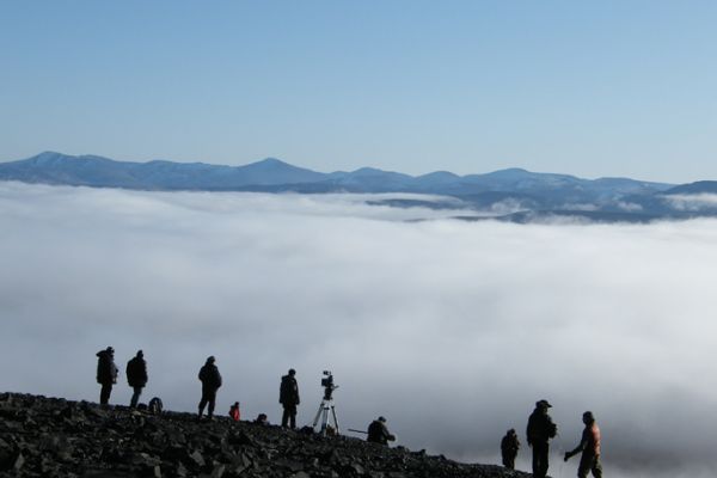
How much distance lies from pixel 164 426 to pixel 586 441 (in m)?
8.06

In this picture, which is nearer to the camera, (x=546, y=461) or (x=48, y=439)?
(x=48, y=439)

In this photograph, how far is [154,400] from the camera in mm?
22000

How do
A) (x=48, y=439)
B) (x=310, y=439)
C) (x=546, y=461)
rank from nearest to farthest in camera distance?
(x=48, y=439)
(x=546, y=461)
(x=310, y=439)

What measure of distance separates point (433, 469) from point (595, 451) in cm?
327

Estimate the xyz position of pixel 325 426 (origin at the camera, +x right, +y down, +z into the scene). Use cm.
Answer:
(-81, 458, 2233)

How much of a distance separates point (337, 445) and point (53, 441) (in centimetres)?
705

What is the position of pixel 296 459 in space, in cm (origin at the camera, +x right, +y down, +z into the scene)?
(-111, 399, 1650)

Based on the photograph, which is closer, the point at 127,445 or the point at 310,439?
the point at 127,445

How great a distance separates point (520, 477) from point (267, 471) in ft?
21.3

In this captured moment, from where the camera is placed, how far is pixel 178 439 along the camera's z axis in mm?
16297

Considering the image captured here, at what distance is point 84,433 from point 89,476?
3752 millimetres

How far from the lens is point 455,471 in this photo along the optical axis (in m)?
17.8

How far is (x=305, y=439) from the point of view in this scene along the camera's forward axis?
20094mm

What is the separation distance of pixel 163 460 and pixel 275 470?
73.1 inches

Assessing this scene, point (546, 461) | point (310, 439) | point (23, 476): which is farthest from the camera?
point (310, 439)

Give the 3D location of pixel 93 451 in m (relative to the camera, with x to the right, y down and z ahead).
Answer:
(-4.22, 3.38, 14.53)

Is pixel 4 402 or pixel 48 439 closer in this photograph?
pixel 48 439

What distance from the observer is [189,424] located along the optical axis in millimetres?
19469

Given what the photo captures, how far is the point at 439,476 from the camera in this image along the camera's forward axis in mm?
17078

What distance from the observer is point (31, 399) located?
2152cm

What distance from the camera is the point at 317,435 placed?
2105 centimetres

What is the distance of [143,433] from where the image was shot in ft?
54.3
